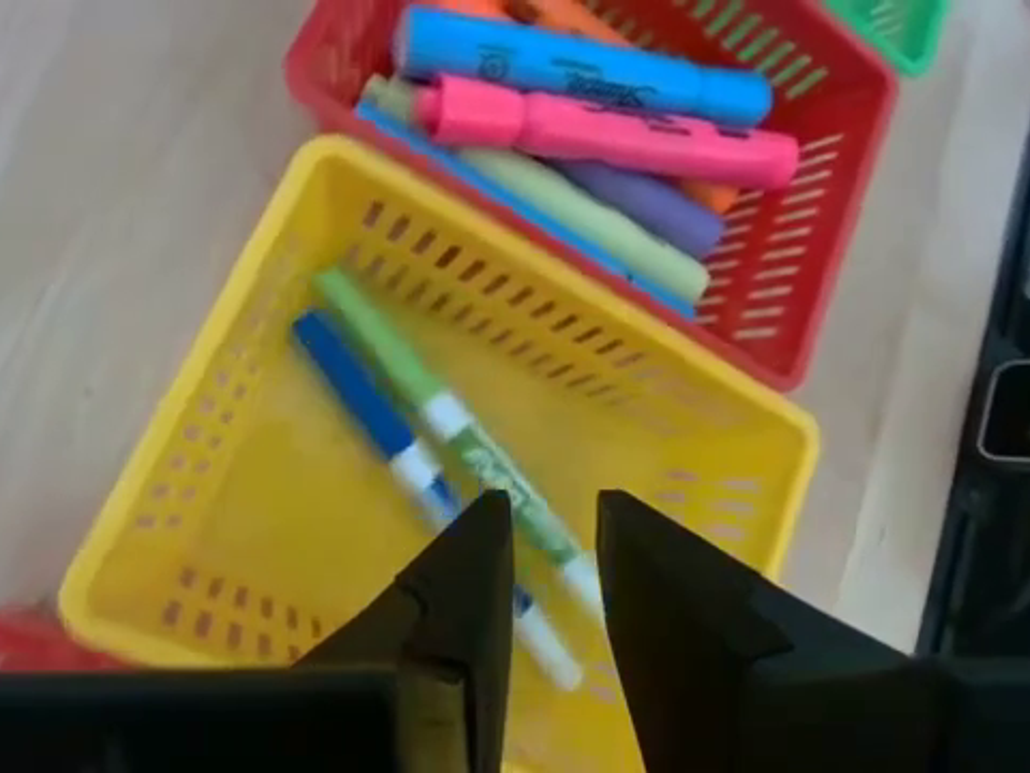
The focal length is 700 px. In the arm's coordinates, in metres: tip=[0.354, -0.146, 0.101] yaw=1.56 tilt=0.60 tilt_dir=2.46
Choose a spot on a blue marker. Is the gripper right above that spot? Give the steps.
Blue marker: pixel (361, 398)
Going straight down, the gripper lands at: (383, 495)
Gap right in the picture: about -0.011 m
Gap up in the picture: about 0.026 m
Picture right, in the arm's axes = (cos(yaw), sin(yaw)) = (cos(1.56), sin(1.56)) = (0.011, 1.000)
Picture up, in the arm's axes = (-sin(yaw), cos(yaw)) = (-1.000, 0.011)
Move = gap right * picture right + gap up * picture up = -0.011 * (0.011, 1.000) + 0.026 * (-1.000, 0.011) = (-0.026, -0.011) m
New position = tip + move = (0.354, -0.146) + (-0.026, -0.011) = (0.328, -0.157) m
Length of the move = sqrt((-0.026)^2 + (-0.011)^2) = 0.028 m
Lined up (within 0.02 m)? 0.028 >= 0.02, so no
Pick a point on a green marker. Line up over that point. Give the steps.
Green marker: pixel (417, 387)
Going straight down, the gripper lands at: (383, 495)
Gap right in the picture: about 0.001 m
Gap up in the picture: about 0.028 m
Picture right, in the arm's axes = (cos(yaw), sin(yaw)) = (cos(1.56), sin(1.56)) = (0.011, 1.000)
Picture up, in the arm's axes = (-sin(yaw), cos(yaw)) = (-1.000, 0.011)
Move = gap right * picture right + gap up * picture up = 0.001 * (0.011, 1.000) + 0.028 * (-1.000, 0.011) = (-0.028, 0.001) m
New position = tip + move = (0.354, -0.146) + (-0.028, 0.001) = (0.326, -0.145) m
Length of the move = sqrt((-0.028)^2 + 0.001^2) = 0.028 m
Lined up before moving (within 0.02 m)? 0.028 >= 0.02, so no
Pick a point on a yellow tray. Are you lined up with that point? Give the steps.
Yellow tray: pixel (224, 366)
Going straight down, the gripper lands at: (383, 495)
Gap right in the picture: about -0.047 m
Gap up in the picture: about 0.029 m
Picture right, in the arm's axes = (cos(yaw), sin(yaw)) = (cos(1.56), sin(1.56)) = (0.011, 1.000)
Picture up, in the arm's axes = (-sin(yaw), cos(yaw)) = (-1.000, 0.011)
Move = gap right * picture right + gap up * picture up = -0.047 * (0.011, 1.000) + 0.029 * (-1.000, 0.011) = (-0.030, -0.047) m
New position = tip + move = (0.354, -0.146) + (-0.030, -0.047) = (0.324, -0.193) m
Length of the move = sqrt((-0.030)^2 + (-0.047)^2) = 0.056 m
Lined up (within 0.02 m)? 0.056 >= 0.02, so no
